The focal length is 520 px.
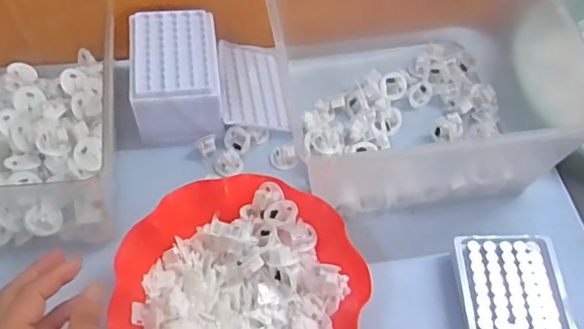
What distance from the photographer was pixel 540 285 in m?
0.501

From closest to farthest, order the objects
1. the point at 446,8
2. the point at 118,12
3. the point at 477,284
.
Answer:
1. the point at 477,284
2. the point at 118,12
3. the point at 446,8

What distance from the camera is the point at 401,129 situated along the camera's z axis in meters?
0.657

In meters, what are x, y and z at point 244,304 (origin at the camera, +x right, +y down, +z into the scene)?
(-0.045, 0.132, 0.480)

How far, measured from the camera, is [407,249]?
0.552 metres

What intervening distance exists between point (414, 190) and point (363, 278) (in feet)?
0.442

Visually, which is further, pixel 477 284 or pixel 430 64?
pixel 430 64

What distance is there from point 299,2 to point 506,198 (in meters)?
0.330

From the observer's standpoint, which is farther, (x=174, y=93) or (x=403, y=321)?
(x=174, y=93)

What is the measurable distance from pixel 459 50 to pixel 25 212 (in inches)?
21.65

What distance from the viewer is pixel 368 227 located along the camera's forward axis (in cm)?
56.5

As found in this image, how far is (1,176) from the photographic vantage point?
0.509 meters

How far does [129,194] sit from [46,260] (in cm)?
19.5

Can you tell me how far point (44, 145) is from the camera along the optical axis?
0.506 metres

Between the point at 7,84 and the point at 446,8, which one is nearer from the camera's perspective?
the point at 7,84

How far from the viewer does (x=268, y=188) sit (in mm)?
522

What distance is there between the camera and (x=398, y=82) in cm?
66.7

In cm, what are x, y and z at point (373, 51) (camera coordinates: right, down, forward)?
(10.6, -14.3, 71.1)

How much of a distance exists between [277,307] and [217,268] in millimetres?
67

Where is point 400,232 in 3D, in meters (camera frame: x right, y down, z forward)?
(0.118, 0.075, 0.567)

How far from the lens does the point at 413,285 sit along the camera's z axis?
53.2 centimetres

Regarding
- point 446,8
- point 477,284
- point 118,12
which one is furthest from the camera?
point 446,8

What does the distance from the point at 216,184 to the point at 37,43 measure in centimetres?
31.5
